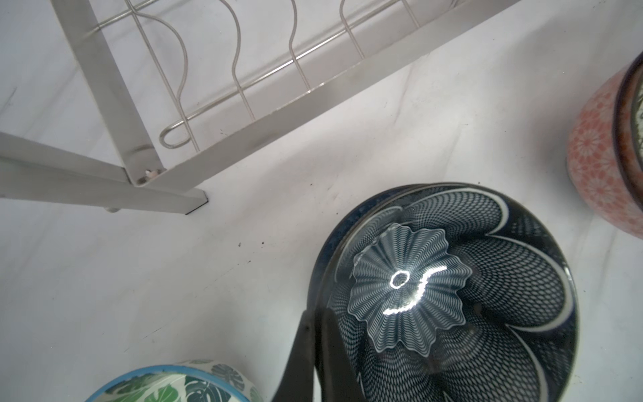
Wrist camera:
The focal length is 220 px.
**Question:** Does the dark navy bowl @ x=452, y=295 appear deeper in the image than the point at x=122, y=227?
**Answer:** no

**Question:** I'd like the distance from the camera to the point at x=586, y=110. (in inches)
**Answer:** 5.3 in

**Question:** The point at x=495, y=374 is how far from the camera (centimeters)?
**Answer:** 10.9 cm

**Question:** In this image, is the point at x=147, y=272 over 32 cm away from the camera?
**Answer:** no

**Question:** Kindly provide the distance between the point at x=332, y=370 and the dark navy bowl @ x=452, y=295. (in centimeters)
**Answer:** 10.5 cm

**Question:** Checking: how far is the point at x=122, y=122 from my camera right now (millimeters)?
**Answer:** 123 mm

